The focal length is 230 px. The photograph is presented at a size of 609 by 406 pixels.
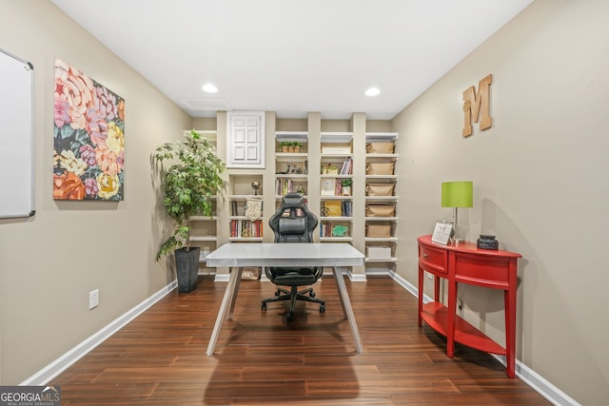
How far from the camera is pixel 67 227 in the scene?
1.72 meters

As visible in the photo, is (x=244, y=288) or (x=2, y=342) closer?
(x=2, y=342)

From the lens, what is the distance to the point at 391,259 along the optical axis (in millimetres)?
3627

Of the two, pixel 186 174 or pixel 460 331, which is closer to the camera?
pixel 460 331

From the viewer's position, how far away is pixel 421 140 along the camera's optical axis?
300cm

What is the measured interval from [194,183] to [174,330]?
5.58 feet

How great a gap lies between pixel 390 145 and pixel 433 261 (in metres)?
2.30

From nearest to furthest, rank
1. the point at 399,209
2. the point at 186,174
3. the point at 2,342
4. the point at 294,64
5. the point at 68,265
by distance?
the point at 2,342 < the point at 68,265 < the point at 294,64 < the point at 186,174 < the point at 399,209

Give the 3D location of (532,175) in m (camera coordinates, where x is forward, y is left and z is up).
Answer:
(1.58, -1.56, 0.19)

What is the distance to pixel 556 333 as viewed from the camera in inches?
55.7

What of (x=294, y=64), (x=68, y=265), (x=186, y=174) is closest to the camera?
(x=68, y=265)

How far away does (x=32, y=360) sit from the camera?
58.4 inches

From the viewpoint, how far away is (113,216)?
2170mm

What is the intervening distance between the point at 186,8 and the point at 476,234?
9.58 feet

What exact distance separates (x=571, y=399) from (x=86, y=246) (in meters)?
3.46

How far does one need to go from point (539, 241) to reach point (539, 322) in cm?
53

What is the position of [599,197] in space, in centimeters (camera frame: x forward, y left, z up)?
(124, -159, 3)

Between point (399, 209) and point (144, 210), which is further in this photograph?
point (399, 209)

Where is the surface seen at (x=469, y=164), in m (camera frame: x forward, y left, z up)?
(2.15, -1.54, 0.37)

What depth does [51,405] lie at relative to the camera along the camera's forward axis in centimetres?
141

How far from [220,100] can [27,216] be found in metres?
2.32

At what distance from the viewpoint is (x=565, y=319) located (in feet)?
4.50

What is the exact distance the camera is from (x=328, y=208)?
3.75 m
